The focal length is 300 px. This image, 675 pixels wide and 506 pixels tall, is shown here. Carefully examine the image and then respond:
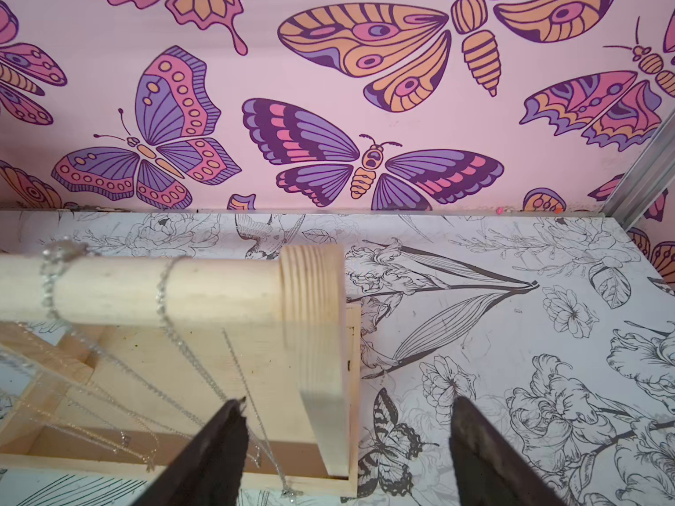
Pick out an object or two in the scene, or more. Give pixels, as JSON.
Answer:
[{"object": "chains", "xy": [161, 290]}]

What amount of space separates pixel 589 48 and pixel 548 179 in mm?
166

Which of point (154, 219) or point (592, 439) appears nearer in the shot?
point (592, 439)

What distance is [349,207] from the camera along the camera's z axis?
497mm

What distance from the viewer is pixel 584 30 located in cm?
31.4

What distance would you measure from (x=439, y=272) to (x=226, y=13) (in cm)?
37.9

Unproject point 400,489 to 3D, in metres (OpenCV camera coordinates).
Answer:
(0.052, 0.183, 0.248)

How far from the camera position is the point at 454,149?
419 mm

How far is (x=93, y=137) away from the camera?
0.431 m

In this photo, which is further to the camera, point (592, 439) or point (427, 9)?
point (427, 9)

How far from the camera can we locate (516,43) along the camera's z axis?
327 mm

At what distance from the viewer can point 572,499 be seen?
0.781ft

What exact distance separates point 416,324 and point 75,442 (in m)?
0.348

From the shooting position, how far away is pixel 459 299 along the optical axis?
1.178 ft

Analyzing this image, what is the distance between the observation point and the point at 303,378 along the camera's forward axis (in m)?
0.094

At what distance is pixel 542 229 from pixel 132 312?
1.639ft

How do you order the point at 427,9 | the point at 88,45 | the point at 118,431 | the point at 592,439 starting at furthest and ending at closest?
the point at 88,45 > the point at 427,9 > the point at 118,431 > the point at 592,439

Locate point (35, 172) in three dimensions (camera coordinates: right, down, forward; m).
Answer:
(-0.474, -0.118, 0.475)
